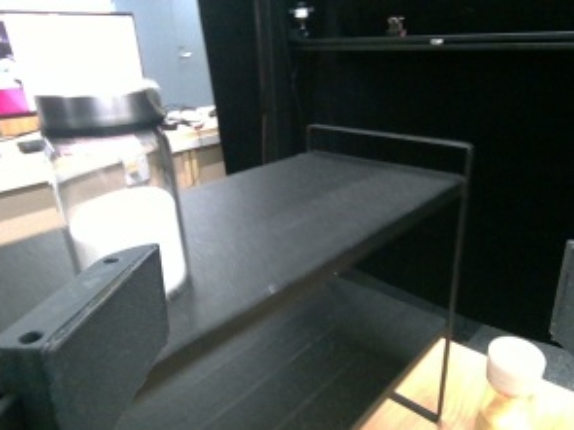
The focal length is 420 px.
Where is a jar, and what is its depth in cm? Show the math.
Pixel: (514, 366)
Opposite edges: (488, 395), (533, 403)
Apparent size = sqrt((533 - 488)^2 + (403 - 395)^2) = 46 px
Actual size: about 4.8 cm
Depth = focal length * actual size / apparent size = 420 * 4.8 / 46 = 43.8 cm
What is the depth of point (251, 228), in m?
0.33
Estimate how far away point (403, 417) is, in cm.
55.3
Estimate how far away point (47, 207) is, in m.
1.43
